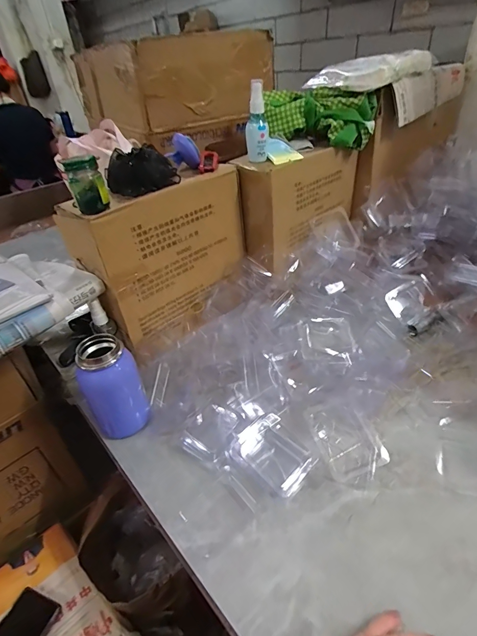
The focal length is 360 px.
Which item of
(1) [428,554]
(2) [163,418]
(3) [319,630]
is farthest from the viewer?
(2) [163,418]

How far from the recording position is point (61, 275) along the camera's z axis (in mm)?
573

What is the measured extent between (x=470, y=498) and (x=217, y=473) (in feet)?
0.971

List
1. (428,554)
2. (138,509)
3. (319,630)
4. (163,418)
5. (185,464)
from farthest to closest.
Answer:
1. (138,509)
2. (163,418)
3. (185,464)
4. (428,554)
5. (319,630)

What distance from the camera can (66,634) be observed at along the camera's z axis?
0.551 meters

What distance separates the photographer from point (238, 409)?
0.514m

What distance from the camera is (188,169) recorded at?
2.113 ft

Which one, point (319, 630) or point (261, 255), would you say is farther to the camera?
point (261, 255)

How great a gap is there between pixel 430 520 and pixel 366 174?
65.5 centimetres

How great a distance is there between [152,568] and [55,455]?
0.280 meters

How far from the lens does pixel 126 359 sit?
47.2cm

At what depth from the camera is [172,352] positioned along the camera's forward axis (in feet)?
1.945

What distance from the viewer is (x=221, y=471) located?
453 mm

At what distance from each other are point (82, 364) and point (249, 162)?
1.477 feet

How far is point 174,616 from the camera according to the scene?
2.078 feet

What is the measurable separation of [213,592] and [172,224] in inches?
18.97

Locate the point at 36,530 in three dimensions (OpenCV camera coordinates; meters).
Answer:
(-0.403, 0.423, 0.708)

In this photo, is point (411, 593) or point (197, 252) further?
point (197, 252)

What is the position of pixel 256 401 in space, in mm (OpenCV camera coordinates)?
(26, 122, 519)

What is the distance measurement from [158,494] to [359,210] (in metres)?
0.652

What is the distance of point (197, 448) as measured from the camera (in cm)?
48.4

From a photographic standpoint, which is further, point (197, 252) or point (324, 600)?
point (197, 252)

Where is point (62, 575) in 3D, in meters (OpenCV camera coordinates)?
(-0.307, 0.449, 0.619)
